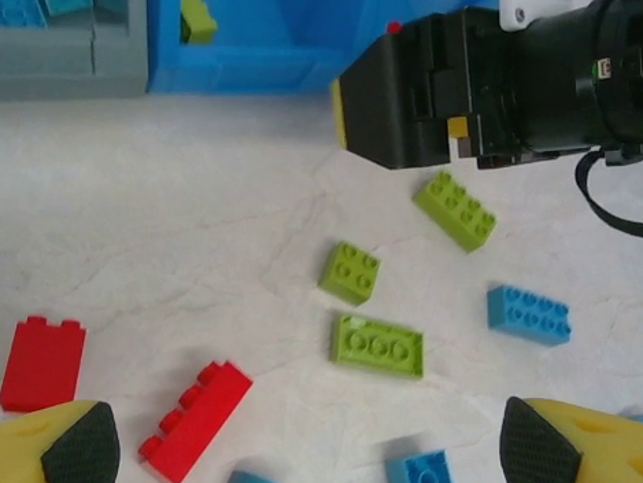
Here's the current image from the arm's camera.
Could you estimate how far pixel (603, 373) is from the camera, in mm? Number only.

450

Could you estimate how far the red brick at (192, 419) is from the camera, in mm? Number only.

270

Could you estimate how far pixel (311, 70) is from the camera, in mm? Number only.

378

